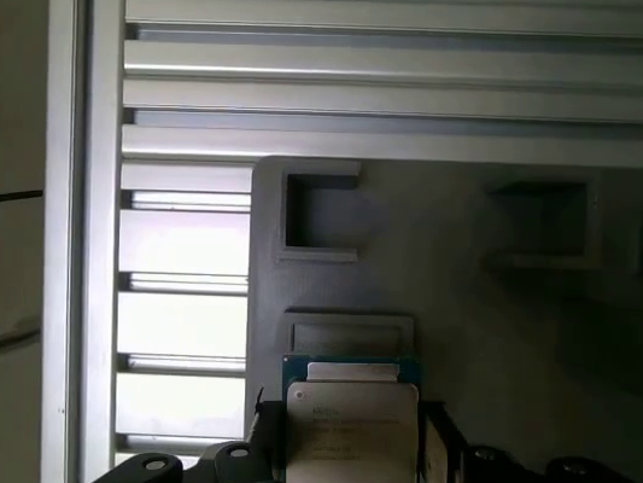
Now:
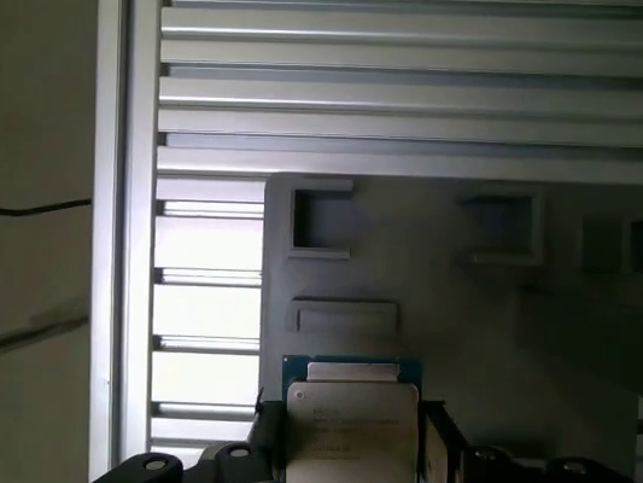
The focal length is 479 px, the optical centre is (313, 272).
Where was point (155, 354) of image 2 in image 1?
[120, 376]
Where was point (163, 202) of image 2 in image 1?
[130, 192]
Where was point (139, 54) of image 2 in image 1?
[99, 13]
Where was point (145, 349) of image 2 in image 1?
[108, 370]
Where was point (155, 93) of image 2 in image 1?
[119, 60]
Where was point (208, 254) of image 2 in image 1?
[184, 255]
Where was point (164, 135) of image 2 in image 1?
[131, 112]
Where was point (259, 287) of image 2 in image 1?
[246, 296]
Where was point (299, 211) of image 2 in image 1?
[293, 203]
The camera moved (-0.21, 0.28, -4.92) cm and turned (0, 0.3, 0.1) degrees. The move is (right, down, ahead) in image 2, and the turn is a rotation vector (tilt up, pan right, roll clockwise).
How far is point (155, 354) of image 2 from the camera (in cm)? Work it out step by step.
In image 1: (120, 376)
Lens distortion: small
With the camera's turn undone = (120, 376) rotated by (0, -0.3, -0.1) degrees = (117, 377)
Parallax in x = 117 - 155 = -38 px
Pixels from centre = 117 - 313 = -196 px
Depth = (focal length * move right - pixels from centre * move ahead) / parallax = (479 * (-0.21) - (-196) * (-4.92)) / (-38) = (-100.59 - 964.32) / (-38) = -1064.91 / (-38) = 28.0 cm
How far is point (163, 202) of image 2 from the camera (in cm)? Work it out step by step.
In image 1: (130, 192)
Lens distortion: small
With the camera's turn undone = (130, 192) rotated by (0, -0.3, -0.1) degrees = (127, 192)
Parallax in x = 127 - 163 = -36 px
Pixels from centre = 127 - 313 = -186 px
Depth = (focal length * move right - pixels from centre * move ahead) / parallax = (479 * (-0.21) - (-186) * (-4.92)) / (-36) = (-100.59 - 915.12) / (-36) = -1015.71 / (-36) = 28.2 cm
